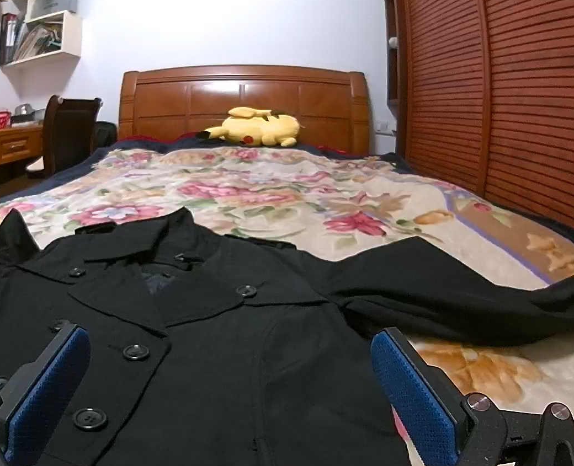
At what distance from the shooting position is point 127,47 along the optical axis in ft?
5.72

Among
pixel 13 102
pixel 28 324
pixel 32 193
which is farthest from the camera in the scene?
pixel 13 102

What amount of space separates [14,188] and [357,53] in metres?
2.08

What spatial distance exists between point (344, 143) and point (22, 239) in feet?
5.84

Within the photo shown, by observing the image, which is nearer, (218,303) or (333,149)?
(218,303)

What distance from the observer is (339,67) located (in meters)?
1.91

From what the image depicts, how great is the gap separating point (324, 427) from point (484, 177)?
1053 millimetres

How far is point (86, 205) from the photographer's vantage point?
75.9cm

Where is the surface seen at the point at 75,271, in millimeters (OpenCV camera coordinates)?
(-283, 53, 394)

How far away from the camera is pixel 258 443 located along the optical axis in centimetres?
17.7

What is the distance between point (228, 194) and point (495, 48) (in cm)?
98.2

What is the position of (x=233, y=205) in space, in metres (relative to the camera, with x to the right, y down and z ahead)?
(-0.127, -0.065, 0.807)

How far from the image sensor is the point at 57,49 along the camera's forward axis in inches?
59.59

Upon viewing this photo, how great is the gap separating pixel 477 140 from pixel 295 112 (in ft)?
3.65

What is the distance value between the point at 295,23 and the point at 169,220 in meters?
1.78

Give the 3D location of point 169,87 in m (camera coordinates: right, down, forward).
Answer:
(-0.671, -0.872, 1.798)

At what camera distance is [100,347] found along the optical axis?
263 millimetres

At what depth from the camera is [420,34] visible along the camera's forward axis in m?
1.34

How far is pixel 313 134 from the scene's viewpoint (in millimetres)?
1890

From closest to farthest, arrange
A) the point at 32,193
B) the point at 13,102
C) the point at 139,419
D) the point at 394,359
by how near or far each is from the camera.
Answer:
the point at 394,359 < the point at 139,419 < the point at 32,193 < the point at 13,102

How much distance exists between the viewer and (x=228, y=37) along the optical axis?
180.1cm

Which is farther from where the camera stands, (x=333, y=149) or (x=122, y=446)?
(x=333, y=149)

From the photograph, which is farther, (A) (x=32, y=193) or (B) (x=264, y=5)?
(B) (x=264, y=5)
